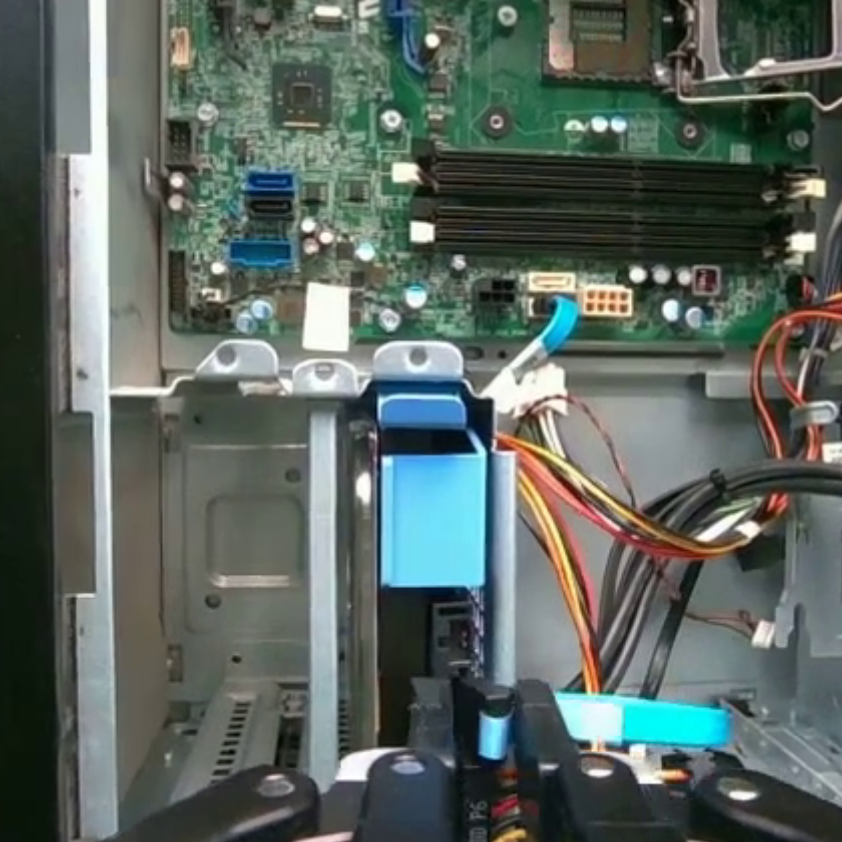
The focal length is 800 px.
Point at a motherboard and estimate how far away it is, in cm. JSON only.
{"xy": [432, 139], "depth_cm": 29.7}
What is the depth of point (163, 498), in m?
0.306
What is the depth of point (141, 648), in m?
0.262
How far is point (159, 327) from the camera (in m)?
0.291
